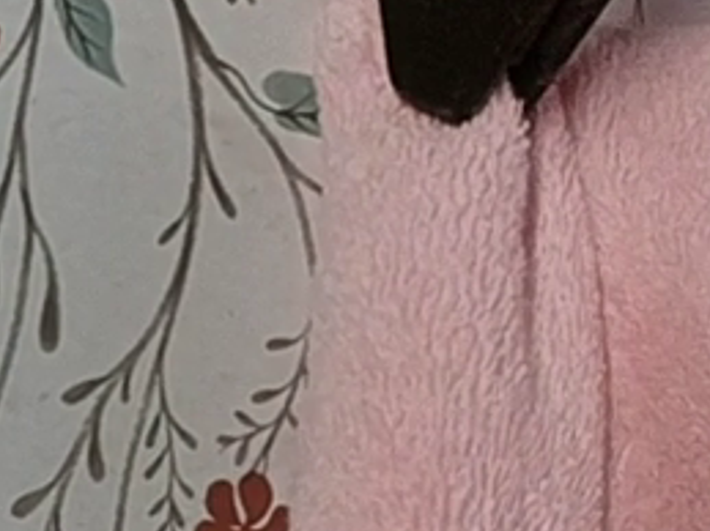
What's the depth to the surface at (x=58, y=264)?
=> The camera is 132 mm from the surface at (x=58, y=264).
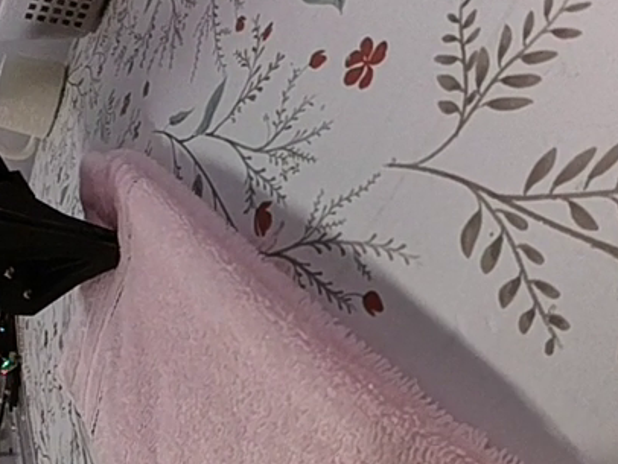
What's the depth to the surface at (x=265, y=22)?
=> The camera is 196 mm from the surface at (x=265, y=22).
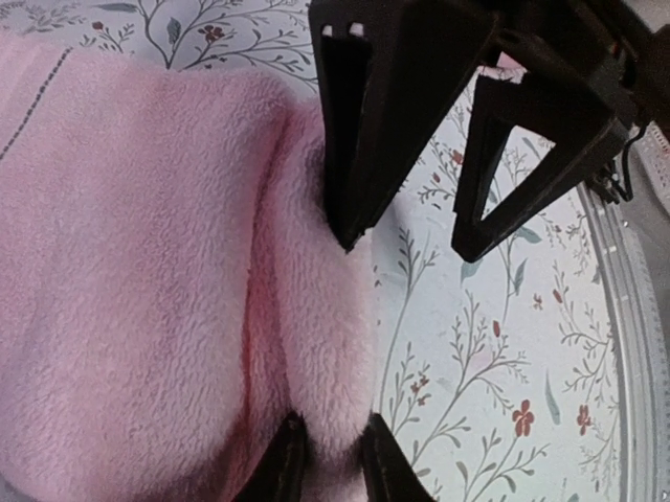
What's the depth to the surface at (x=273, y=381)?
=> The camera is 93 mm from the surface at (x=273, y=381).
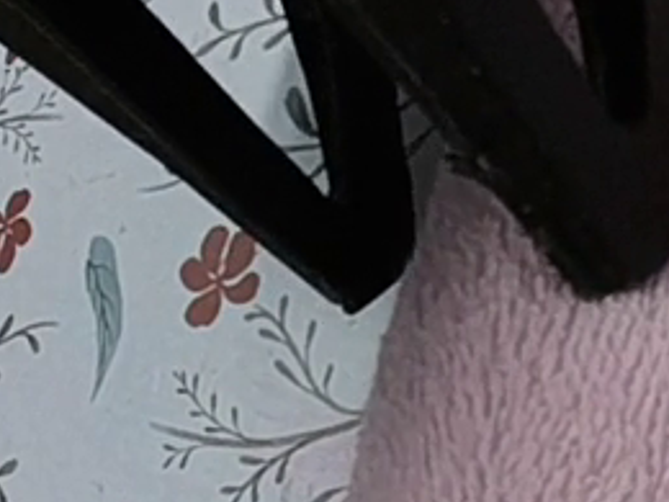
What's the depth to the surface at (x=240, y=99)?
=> The camera is 167 mm from the surface at (x=240, y=99).
